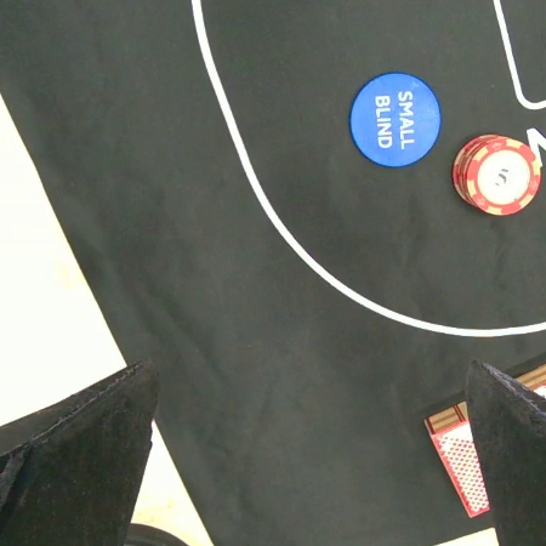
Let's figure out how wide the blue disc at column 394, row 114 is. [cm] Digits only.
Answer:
4.8
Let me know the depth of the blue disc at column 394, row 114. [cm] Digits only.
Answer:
27.8
